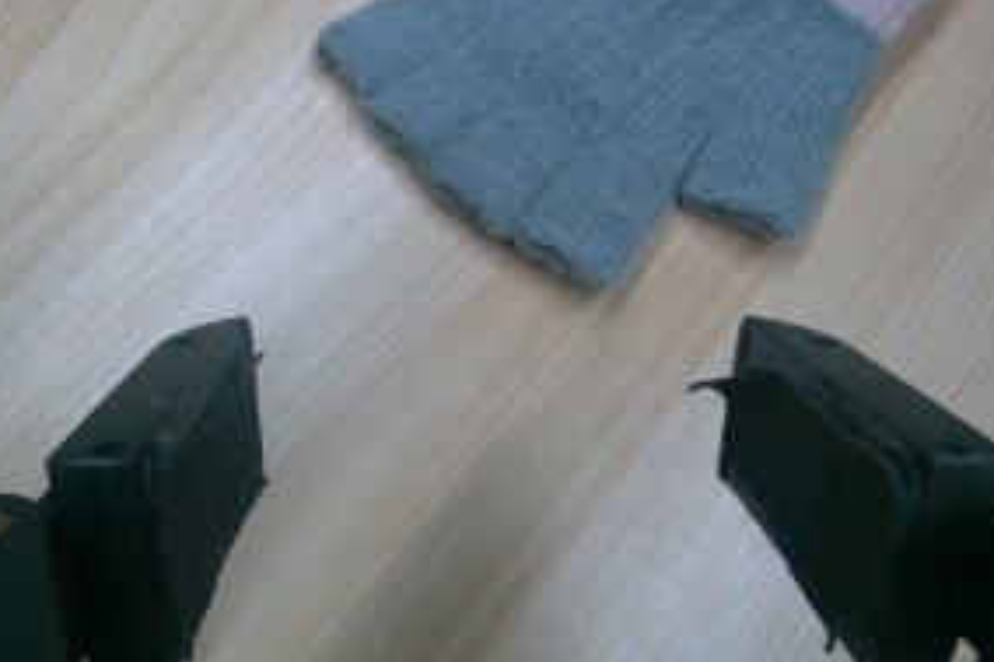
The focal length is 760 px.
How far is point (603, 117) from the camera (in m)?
0.178
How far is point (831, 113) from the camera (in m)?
0.184
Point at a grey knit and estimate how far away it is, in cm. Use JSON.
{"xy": [586, 92], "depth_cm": 17.9}
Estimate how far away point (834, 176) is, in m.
0.187
